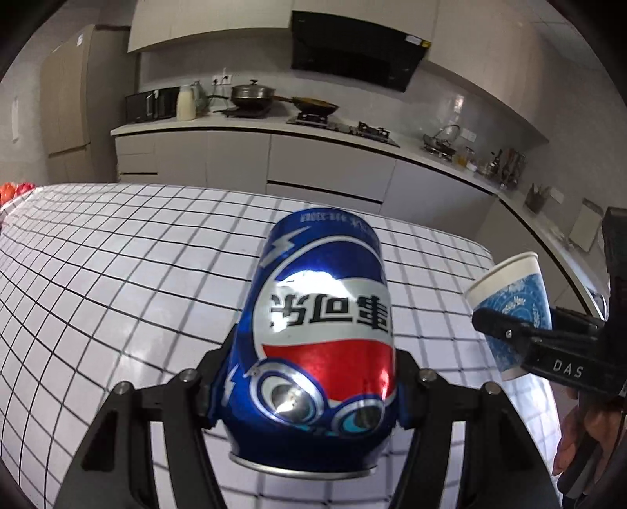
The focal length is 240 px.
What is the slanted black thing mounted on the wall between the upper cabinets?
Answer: A range hood
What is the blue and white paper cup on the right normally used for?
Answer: It is normally used for holding drinks.
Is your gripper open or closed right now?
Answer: Your gripper is partly open, with its fingers closed around an object.
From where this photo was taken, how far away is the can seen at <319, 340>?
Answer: The camera is 7.3 cm from the can seen at <319, 340>.
